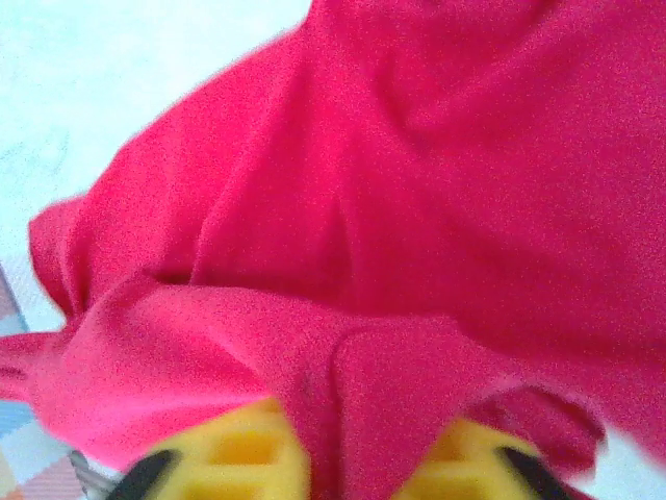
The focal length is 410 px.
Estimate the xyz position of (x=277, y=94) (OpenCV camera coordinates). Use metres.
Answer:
(-0.026, -0.081, 0.210)

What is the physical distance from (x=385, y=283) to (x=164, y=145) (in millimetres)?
185

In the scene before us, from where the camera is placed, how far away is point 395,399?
8.1 centimetres

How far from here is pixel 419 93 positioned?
0.180m

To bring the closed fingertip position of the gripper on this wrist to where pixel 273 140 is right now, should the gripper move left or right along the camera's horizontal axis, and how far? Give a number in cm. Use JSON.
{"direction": "left", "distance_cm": 3.1}

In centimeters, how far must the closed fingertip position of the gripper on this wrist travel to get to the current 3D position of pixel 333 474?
2.4

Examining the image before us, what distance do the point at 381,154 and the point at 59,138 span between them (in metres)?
0.333

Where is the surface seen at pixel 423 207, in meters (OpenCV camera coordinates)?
(0.044, -0.020, 0.189)

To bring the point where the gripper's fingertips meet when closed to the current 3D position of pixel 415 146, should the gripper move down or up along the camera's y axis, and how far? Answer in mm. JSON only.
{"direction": "up", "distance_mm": 82}

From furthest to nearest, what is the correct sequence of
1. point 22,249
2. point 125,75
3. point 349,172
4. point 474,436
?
point 22,249 > point 125,75 > point 349,172 > point 474,436

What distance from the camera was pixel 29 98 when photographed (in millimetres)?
382

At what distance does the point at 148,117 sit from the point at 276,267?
15.6 cm

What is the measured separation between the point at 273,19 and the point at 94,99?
0.638ft

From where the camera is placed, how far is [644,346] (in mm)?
157

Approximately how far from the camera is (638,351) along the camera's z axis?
0.157m

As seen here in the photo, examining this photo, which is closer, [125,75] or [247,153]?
[247,153]

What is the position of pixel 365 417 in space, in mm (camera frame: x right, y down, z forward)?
(7, 30, 75)

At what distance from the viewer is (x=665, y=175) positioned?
0.475 feet

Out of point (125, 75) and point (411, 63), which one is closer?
point (411, 63)

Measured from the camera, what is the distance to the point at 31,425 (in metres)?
0.664

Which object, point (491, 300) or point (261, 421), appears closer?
point (261, 421)

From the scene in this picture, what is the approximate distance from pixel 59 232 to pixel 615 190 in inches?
17.27

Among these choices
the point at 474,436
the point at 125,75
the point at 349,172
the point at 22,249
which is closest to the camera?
the point at 474,436

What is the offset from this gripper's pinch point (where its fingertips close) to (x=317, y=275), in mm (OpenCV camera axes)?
(-7, -22, 135)

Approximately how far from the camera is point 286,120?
8.41 inches

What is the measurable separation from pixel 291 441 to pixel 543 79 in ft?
0.516

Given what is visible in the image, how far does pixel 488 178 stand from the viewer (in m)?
0.173
